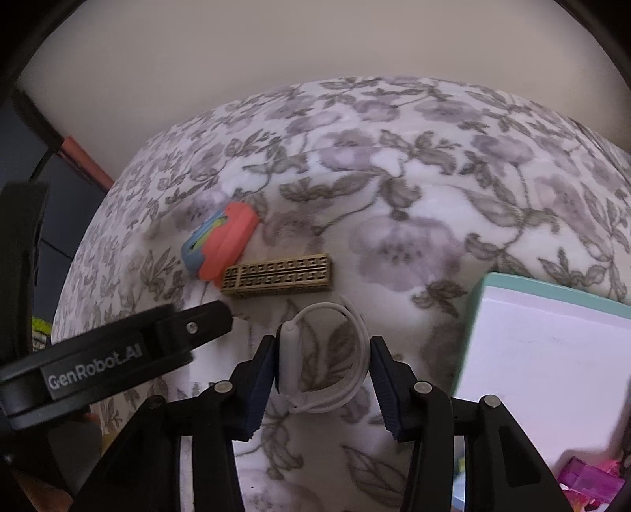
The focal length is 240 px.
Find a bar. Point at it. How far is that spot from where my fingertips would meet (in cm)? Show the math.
Where the fingertips would meet: at (322, 344), depth ≈ 12.9 cm
Bar: at (275, 275), depth ≈ 15.4 cm
Ahead = object depth - fingertip depth = 15.4 - 12.9 = 2.5 cm
Right of the fingertips ≈ -2.9 cm
Down from the fingertips ≈ -3.8 cm
Total distance = sqrt(ahead^2 + right^2 + down^2) = sqrt(2.5^2 + (-2.9)^2 + (-3.8)^2) = 5.4 cm
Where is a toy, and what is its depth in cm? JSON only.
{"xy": [221, 244], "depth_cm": 17.4}
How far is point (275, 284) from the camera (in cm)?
15.2
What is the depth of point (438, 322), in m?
0.13
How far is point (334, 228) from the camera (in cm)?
17.2
